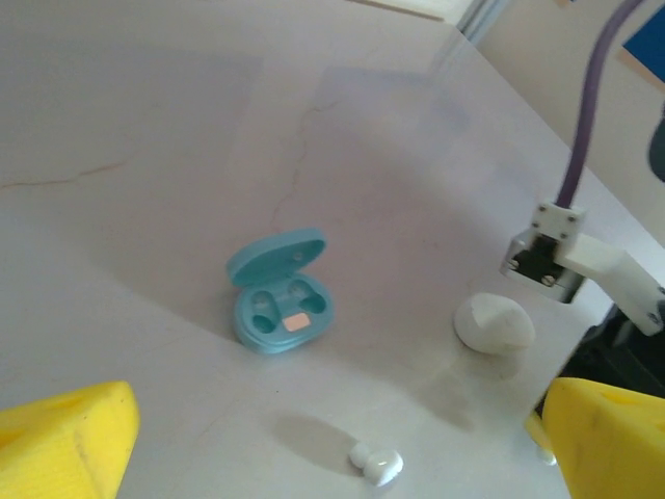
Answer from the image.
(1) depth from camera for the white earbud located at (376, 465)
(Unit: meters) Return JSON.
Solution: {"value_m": 0.204}
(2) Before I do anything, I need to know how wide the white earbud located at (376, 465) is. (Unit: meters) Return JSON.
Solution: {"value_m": 0.017}
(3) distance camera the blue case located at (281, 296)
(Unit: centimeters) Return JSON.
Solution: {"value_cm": 22.9}
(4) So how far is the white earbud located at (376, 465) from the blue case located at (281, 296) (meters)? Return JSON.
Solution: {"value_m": 0.100}
